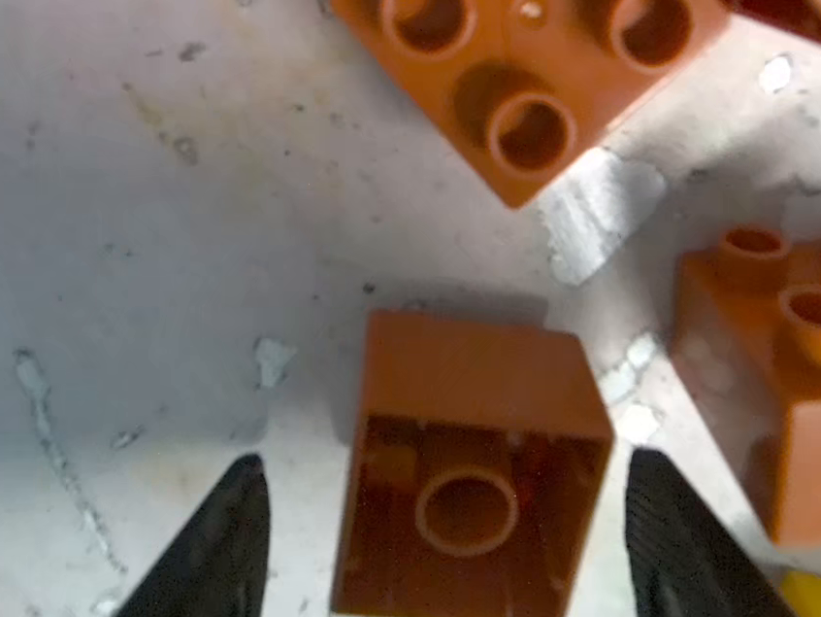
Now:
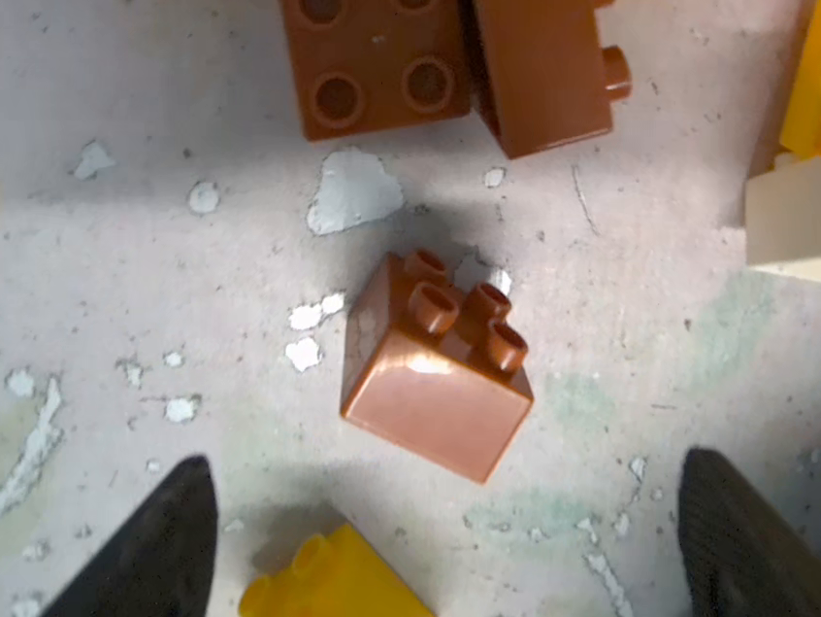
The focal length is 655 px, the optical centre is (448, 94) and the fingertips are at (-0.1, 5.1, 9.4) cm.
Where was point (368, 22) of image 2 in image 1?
out of view
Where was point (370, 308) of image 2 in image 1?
[699, 338]
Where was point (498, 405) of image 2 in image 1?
out of view
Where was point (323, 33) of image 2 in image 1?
[456, 56]
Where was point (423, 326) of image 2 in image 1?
out of view
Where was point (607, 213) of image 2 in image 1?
out of view
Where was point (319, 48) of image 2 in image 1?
[461, 78]
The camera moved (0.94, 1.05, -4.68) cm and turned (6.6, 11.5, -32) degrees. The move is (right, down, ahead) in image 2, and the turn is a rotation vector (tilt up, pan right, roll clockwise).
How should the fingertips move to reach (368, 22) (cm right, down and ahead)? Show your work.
Match in image 1: out of view, so can't triangulate
Depth by eye ~ 11.5 cm
Right of the camera = (x - centre x) * depth / focal length = (368 - 448) * 11.5 / 655 = -1.4 cm
Down from the camera = (y - centre y) * depth / focal length = (22 - 94) * 11.5 / 655 = -1.3 cm
From the fingertips = (right, down, depth) - fingertips = (-1.4, -1.3, 11.5) - (-0.1, 5.1, 9.4) = (-1.3, -6.4, 2.1) cm
Between the fingers? no
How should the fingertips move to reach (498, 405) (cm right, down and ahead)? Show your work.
Match in image 1: out of view, so can't triangulate
Depth by eye ~ 12.0 cm
Right of the camera ~ 0.9 cm
Down from the camera ~ 5.3 cm
From the fingertips = (right, down, depth) - fingertips = (0.9, 5.3, 12.0) - (-0.1, 5.1, 9.4) = (1.0, 0.2, 2.6) cm
Between the fingers? no
